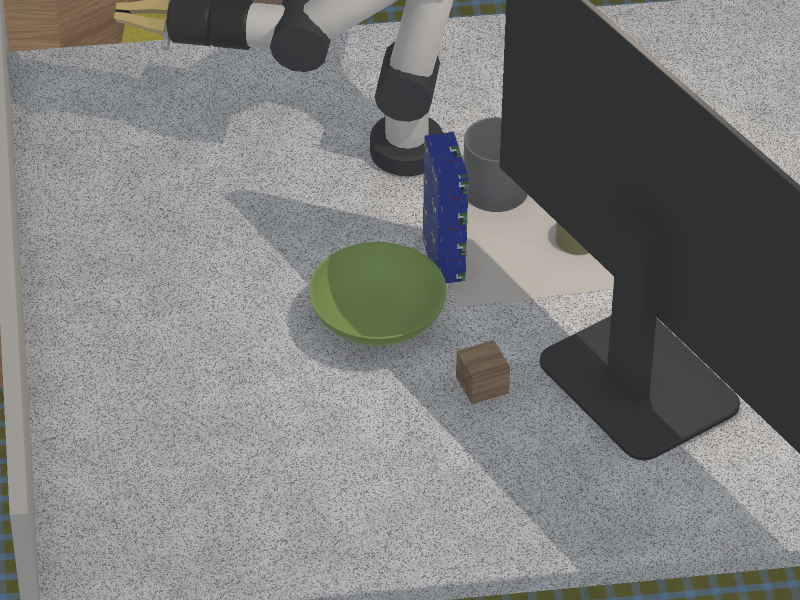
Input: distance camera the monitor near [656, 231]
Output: 3.59 m
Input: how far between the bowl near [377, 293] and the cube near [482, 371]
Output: 0.23 m
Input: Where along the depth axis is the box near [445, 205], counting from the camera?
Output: 3.83 m
